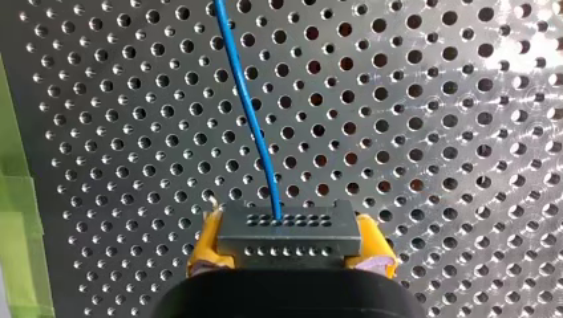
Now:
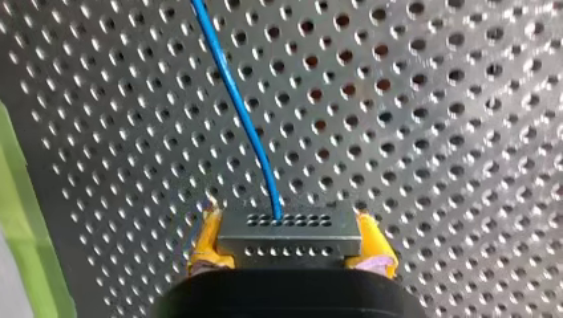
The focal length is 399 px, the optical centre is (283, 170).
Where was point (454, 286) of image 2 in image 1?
out of view
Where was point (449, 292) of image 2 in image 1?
out of view
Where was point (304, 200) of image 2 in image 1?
hidden
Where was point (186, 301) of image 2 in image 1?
on the gripper
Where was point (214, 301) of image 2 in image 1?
on the gripper
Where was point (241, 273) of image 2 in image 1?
on the gripper
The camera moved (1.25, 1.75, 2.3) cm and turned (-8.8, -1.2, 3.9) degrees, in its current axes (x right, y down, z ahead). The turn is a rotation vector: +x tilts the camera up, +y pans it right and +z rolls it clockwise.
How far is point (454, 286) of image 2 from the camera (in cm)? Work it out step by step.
In image 1: out of view, so can't triangulate
Estimated depth: about 28.2 cm
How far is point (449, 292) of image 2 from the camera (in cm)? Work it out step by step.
In image 1: out of view, so can't triangulate
Estimated depth: about 28.4 cm
